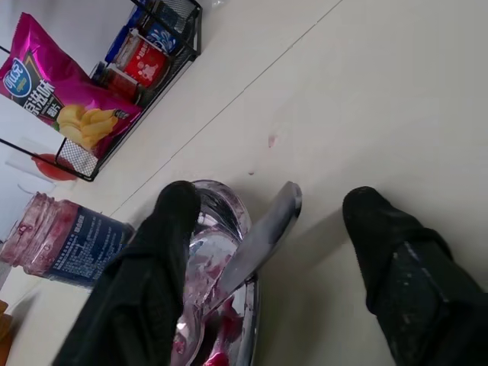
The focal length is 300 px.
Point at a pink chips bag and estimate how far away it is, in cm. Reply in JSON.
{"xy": [41, 78], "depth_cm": 42.1}
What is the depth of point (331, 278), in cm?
9.7
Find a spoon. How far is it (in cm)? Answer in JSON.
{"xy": [258, 245], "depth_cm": 9.2}
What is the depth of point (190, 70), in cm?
38.3
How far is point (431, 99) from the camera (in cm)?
10.4
